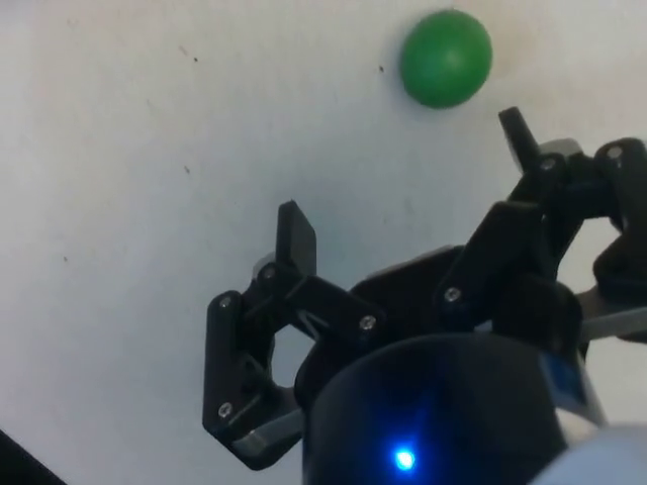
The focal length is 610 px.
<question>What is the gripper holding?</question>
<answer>The gripper isn't holding anything.</answer>
<question>I want to know how far the ball at (445, 58) is from point (624, 118). (Unit: millimetres) Digits only.</question>
<answer>118</answer>
<question>Pick the nearer of the ball at (445, 58) and point (163, 398).</question>
<answer>ball at (445, 58)</answer>
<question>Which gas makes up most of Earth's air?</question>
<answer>Nitrogen</answer>
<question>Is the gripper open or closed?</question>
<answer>The gripper is open.</answer>
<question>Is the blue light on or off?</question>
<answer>The blue light is on.</answer>
